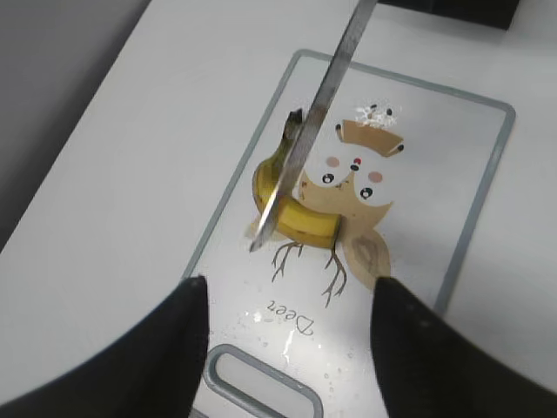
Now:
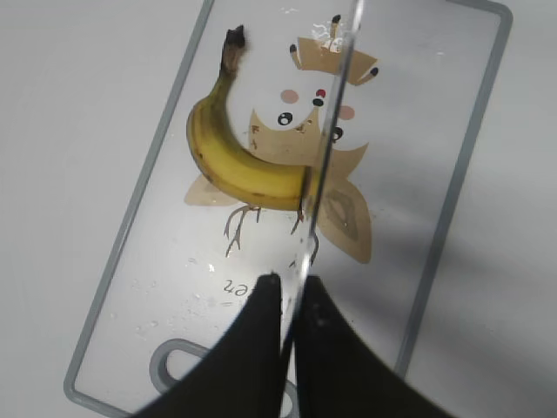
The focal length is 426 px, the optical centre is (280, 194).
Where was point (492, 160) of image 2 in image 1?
[495, 224]
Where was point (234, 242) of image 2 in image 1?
[279, 271]
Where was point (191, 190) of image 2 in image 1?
[250, 226]
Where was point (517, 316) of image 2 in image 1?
[512, 358]
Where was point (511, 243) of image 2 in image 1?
[509, 294]
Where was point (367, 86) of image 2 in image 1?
[394, 158]
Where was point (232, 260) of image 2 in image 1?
[276, 285]
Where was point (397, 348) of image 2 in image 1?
on the gripper
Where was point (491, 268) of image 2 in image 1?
[491, 314]
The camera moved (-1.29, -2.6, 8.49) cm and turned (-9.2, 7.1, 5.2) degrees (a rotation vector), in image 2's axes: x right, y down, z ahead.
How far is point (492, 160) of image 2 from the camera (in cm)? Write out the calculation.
Same point in image 1: (495, 224)
Lens distortion: small
Without the rotation = (495, 224) rotated by (9.2, -7.1, -5.2) degrees = (432, 139)
Shift in x = 432 - 492 = -60 px
Pixels from centre = 432 - 280 = 152 px
Depth = (focal length * move right - pixels from centre * move ahead) / shift = (426 * (-1.29) - 152 * 8.49) / (-60) = (-549.54 - 1290.48) / (-60) = -1840.02 / (-60) = 30.7 cm
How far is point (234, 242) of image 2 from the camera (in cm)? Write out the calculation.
Same point in image 1: (279, 271)
Lens distortion: small
Without the rotation = (279, 271) rotated by (9.2, -7.1, -5.2) degrees = (230, 204)
Shift in y = 204 - 242 = -38 px
Pixels from centre = 204 - 194 = 10 px
Depth = (focal length * move down - pixels from centre * move ahead) / shift = (426 * (-2.6) - 10 * 8.49) / (-38) = (-1107.6 - 84.9) / (-38) = -1192.5 / (-38) = 31.4 cm
